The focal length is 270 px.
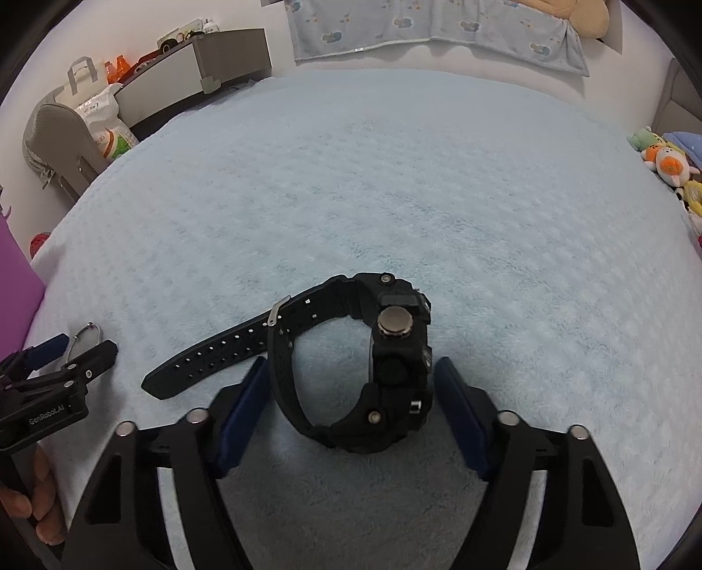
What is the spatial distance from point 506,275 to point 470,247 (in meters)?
0.027

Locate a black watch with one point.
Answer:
(395, 351)

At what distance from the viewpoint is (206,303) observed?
0.139 meters

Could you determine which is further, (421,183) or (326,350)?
(421,183)

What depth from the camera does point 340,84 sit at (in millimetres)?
481

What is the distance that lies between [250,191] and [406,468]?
0.725 ft

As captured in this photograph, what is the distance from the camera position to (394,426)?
70mm

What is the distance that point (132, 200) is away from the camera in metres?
0.254

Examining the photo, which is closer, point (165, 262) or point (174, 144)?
point (165, 262)

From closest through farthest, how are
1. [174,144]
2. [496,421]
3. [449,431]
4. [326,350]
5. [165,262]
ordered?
[496,421] → [449,431] → [326,350] → [165,262] → [174,144]

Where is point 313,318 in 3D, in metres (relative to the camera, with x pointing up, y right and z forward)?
(-0.008, -0.017, 0.118)

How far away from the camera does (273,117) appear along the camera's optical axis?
1.137 feet

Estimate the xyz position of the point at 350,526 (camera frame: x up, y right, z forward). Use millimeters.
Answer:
(-83, -1, 73)

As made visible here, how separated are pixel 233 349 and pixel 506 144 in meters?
0.337

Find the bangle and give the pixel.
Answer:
[88,333]

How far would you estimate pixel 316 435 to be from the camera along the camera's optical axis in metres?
0.079

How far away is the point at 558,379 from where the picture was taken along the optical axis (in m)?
0.096

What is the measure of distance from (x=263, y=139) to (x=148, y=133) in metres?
0.847

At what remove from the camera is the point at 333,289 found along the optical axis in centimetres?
11.0
